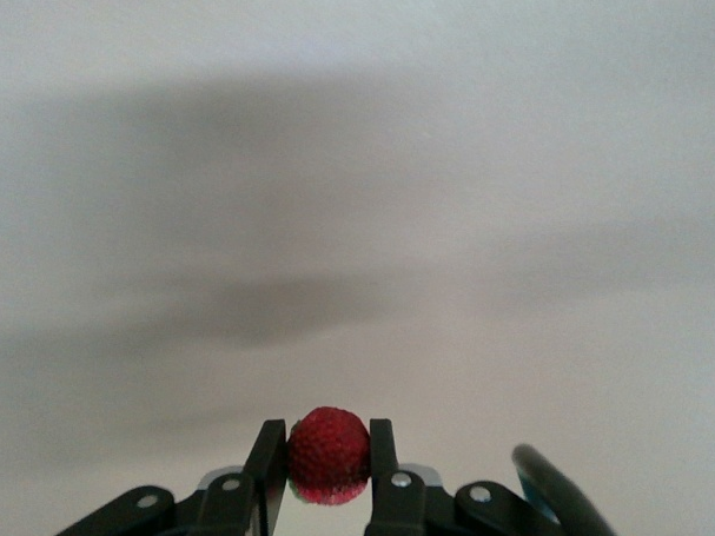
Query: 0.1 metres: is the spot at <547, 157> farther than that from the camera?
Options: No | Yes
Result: Yes
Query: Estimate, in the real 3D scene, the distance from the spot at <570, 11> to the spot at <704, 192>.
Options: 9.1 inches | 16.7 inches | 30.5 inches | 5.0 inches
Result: 5.0 inches
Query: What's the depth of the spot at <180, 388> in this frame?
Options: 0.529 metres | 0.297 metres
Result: 0.297 metres
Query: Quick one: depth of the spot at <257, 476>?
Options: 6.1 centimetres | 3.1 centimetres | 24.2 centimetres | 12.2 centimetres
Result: 12.2 centimetres
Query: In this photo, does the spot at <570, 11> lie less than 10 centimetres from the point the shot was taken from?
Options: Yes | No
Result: No
